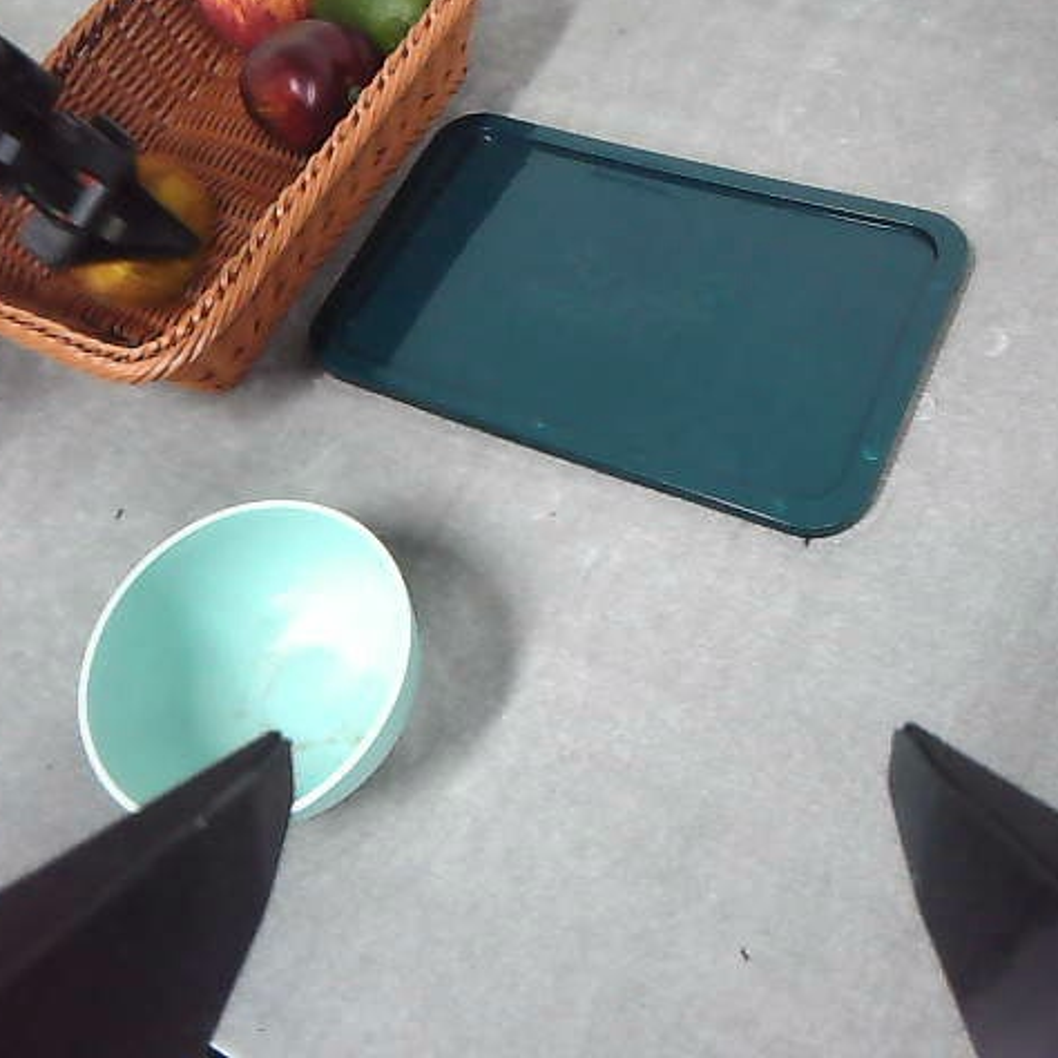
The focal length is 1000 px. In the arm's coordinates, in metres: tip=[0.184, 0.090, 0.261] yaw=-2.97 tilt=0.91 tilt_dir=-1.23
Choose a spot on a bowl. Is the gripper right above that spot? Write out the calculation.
Bowl: at (251, 648)
Going straight down, the gripper lands at: (747, 973)
Offset right in the picture ~ -0.190 m
Offset up in the picture ~ 0.121 m
Picture right, in the arm's axes = (cos(yaw), sin(yaw)) = (cos(-2.97), sin(-2.97)) = (-0.985, -0.171)
Picture up, in the arm's axes = (-sin(yaw), cos(yaw)) = (0.171, -0.985)
Move = offset right * picture right + offset up * picture up = -0.190 * (-0.985, -0.171) + 0.121 * (0.171, -0.985) = (0.208, -0.087) m
New position = tip + move = (0.184, 0.090) + (0.208, -0.087) = (0.392, 0.003) m
Length of the move = sqrt(0.208**2 + (-0.087)**2) = 0.225 m
Lined up (within 0.02 m)? 0.225 >= 0.02, so no
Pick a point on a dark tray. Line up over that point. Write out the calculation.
Dark tray: at (641, 311)
Going straight down, the gripper lands at: (747, 973)
Offset right in the picture ~ -0.026 m
Offset up in the picture ~ 0.266 m
Picture right, in the arm's axes = (cos(yaw), sin(yaw)) = (cos(-2.97), sin(-2.97)) = (-0.985, -0.171)
Picture up, in the arm's axes = (-sin(yaw), cos(yaw)) = (0.171, -0.985)
Move = offset right * picture right + offset up * picture up = -0.026 * (-0.985, -0.171) + 0.266 * (0.171, -0.985) = (0.071, -0.258) m
New position = tip + move = (0.184, 0.090) + (0.071, -0.258) = (0.255, -0.168) m
Length of the move = sqrt(0.071**2 + (-0.258)**2) = 0.268 m
Lined up to begin with (within 0.02 m)? 0.268 >= 0.02, so no
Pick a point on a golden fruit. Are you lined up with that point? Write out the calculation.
Golden fruit: at (177, 193)
Going straight down, the gripper lands at: (747, 973)
Offset right in the picture ~ -0.235 m
Offset up in the picture ~ 0.327 m
Picture right, in the arm's axes = (cos(yaw), sin(yaw)) = (cos(-2.97), sin(-2.97)) = (-0.985, -0.171)
Picture up, in the arm's axes = (-sin(yaw), cos(yaw)) = (0.171, -0.985)
Move = offset right * picture right + offset up * picture up = -0.235 * (-0.985, -0.171) + 0.327 * (0.171, -0.985) = (0.287, -0.282) m
New position = tip + move = (0.184, 0.090) + (0.287, -0.282) = (0.471, -0.192) m
Length of the move = sqrt(0.287**2 + (-0.282)**2) = 0.402 m
Lined up (within 0.02 m)? 0.402 >= 0.02, so no
